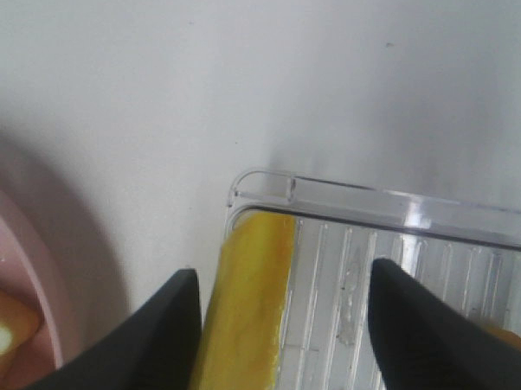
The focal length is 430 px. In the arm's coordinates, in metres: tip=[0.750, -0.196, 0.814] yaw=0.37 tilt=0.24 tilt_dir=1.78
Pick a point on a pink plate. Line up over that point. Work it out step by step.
Pink plate: pixel (20, 276)
Going straight down, the gripper lands at: (266, 232)
Gap right in the image ≈ -0.103 m
Gap up in the image ≈ -0.016 m
Image right, in the arm's axes = (cos(yaw), sin(yaw)) = (cos(0.37), sin(0.37)) = (0.932, 0.362)
Image up, in the arm's axes = (-sin(yaw), cos(yaw)) = (-0.362, 0.932)
Move = gap right × image right + gap up × image up = -0.103 × (0.932, 0.362) + (-0.016) × (-0.362, 0.932) = (-0.090, -0.052) m
New position = tip + move = (0.750, -0.196) + (-0.090, -0.052) = (0.660, -0.248) m
Distance to move = √((-0.090)² + (-0.052)²) = 0.104 m
Lined up already (within 0.02 m)? 0.104 ≥ 0.02, so no
